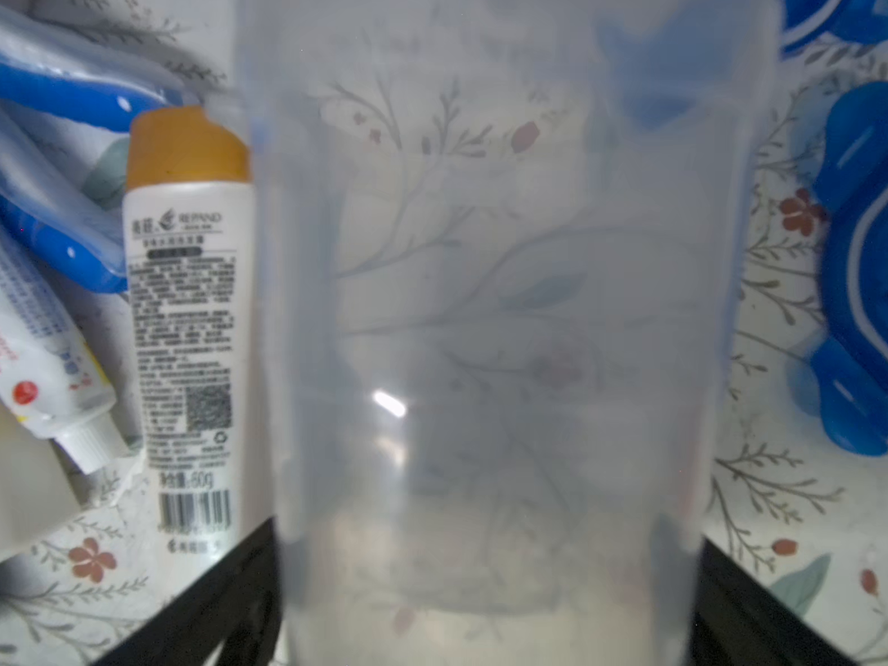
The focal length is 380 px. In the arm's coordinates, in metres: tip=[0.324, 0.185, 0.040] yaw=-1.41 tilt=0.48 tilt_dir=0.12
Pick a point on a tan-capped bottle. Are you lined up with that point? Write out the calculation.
Tan-capped bottle: pixel (188, 284)
Where the gripper would land: (481, 486)
Offset right in the picture: about -0.088 m
Offset up in the picture: about 0.061 m
Picture right, in the arm's axes = (cos(yaw), sin(yaw)) = (cos(-1.41), sin(-1.41)) = (0.160, -0.987)
Picture up, in the arm's axes = (-sin(yaw), cos(yaw)) = (0.987, 0.160)
Move = offset right * picture right + offset up * picture up = -0.088 * (0.160, -0.987) + 0.061 * (0.987, 0.160) = (0.046, 0.097) m
Goal = tip + move = (0.324, 0.185) + (0.046, 0.097) = (0.370, 0.282) m
Length of the move = sqrt(0.046^2 + 0.097^2) = 0.107 m
Lined up (within 0.02 m)? 0.107 >= 0.02, so no
